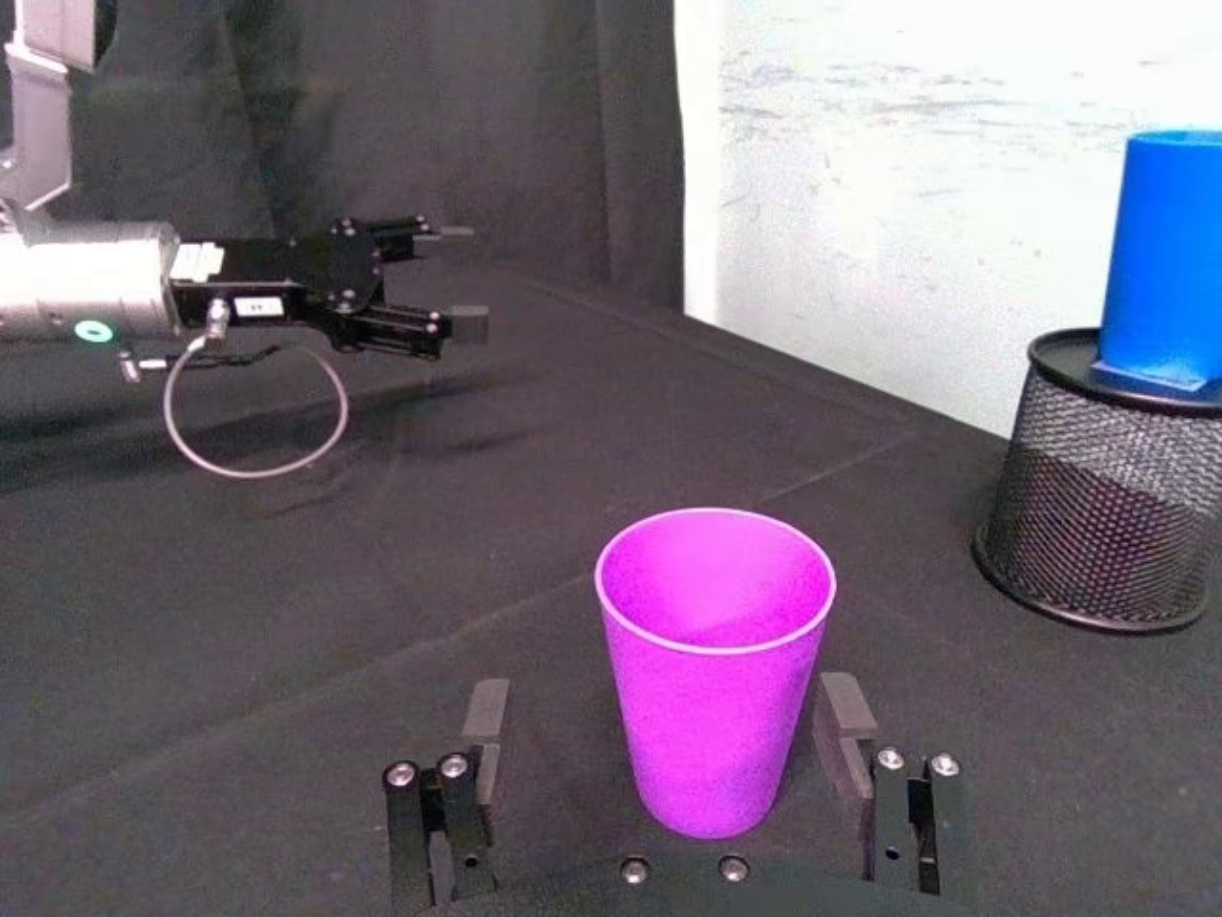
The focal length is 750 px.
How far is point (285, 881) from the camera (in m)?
0.21
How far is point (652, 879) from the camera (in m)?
0.10
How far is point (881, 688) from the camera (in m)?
0.27
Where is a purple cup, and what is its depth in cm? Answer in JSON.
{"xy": [716, 660], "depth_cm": 17.4}
